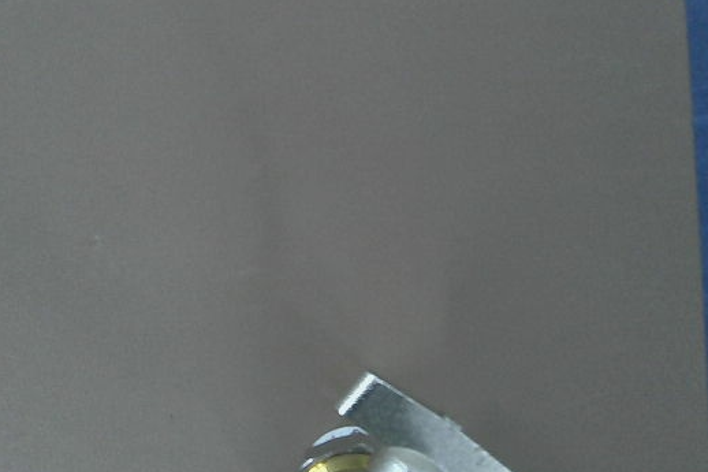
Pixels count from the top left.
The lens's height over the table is 20.8 cm.
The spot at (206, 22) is 0.0 cm above the table.
